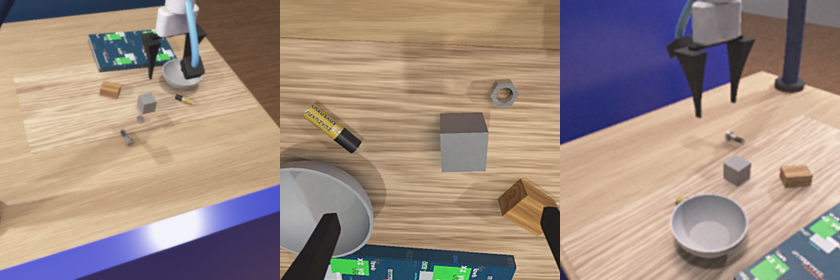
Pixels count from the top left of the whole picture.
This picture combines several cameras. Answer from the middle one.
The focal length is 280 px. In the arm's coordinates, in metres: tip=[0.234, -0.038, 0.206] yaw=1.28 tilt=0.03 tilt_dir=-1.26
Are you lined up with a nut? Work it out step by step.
Nut: at (508, 98)
Going straight down, the gripper lands at: (440, 92)
Gap right in the picture ≈ 0.056 m
Gap up in the picture ≈ -0.004 m
Picture right, in the arm's axes = (cos(yaw), sin(yaw)) = (cos(1.28), sin(1.28)) = (0.287, 0.958)
Picture up, in the arm's axes = (-sin(yaw), cos(yaw)) = (-0.958, 0.287)
Move = gap right · picture right + gap up · picture up = 0.056 · (0.287, 0.958) + (-0.004) · (-0.958, 0.287) = (0.020, 0.052) m
Goal = tip + move = (0.234, -0.038) + (0.020, 0.052) = (0.254, 0.014) m
Length of the move = √(0.020² + 0.052²) = 0.056 m
Lined up (within 0.02 m)? 0.056 ≥ 0.02, so no
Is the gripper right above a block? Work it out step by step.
Block: at (463, 142)
Going straight down, the gripper lands at: (440, 92)
Gap right in the picture ≈ 0.017 m
Gap up in the picture ≈ -0.026 m
Picture right, in the arm's axes = (cos(yaw), sin(yaw)) = (cos(1.28), sin(1.28)) = (0.287, 0.958)
Picture up, in the arm's axes = (-sin(yaw), cos(yaw)) = (-0.958, 0.287)
Move = gap right · picture right + gap up · picture up = 0.017 · (0.287, 0.958) + (-0.026) · (-0.958, 0.287) = (0.030, 0.009) m
Goal = tip + move = (0.234, -0.038) + (0.030, 0.009) = (0.264, -0.029) m
Length of the move = √(0.030² + 0.009²) = 0.031 m
Lined up (within 0.02 m)? 0.031 ≥ 0.02, so no
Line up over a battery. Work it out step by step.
Battery: at (332, 128)
Going straight down, the gripper lands at: (440, 92)
Gap right in the picture ≈ -0.090 m
Gap up in the picture ≈ -0.024 m
Picture right, in the arm's axes = (cos(yaw), sin(yaw)) = (cos(1.28), sin(1.28)) = (0.287, 0.958)
Picture up, in the arm's axes = (-sin(yaw), cos(yaw)) = (-0.958, 0.287)
Move = gap right · picture right + gap up · picture up = -0.090 · (0.287, 0.958) + (-0.024) · (-0.958, 0.287) = (-0.003, -0.093) m
Goal = tip + move = (0.234, -0.038) + (-0.003, -0.093) = (0.231, -0.131) m
Length of the move = √((-0.003)² + (-0.093)²) = 0.093 m
Lined up already (within 0.02 m)? 0.093 ≥ 0.02, so no
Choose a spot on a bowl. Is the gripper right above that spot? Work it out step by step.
Bowl: at (304, 203)
Going straight down, the gripper lands at: (440, 92)
Gap right in the picture ≈ -0.143 m
Gap up in the picture ≈ -0.115 m
Picture right, in the arm's axes = (cos(yaw), sin(yaw)) = (cos(1.28), sin(1.28)) = (0.287, 0.958)
Picture up, in the arm's axes = (-sin(yaw), cos(yaw)) = (-0.958, 0.287)
Move = gap right · picture right + gap up · picture up = -0.143 · (0.287, 0.958) + (-0.115) · (-0.958, 0.287) = (0.069, -0.170) m
Goal = tip + move = (0.234, -0.038) + (0.069, -0.170) = (0.303, -0.208) m
Length of the move = √(0.069² + (-0.170)²) = 0.183 m
Lined up (within 0.02 m)? 0.183 ≥ 0.02, so no
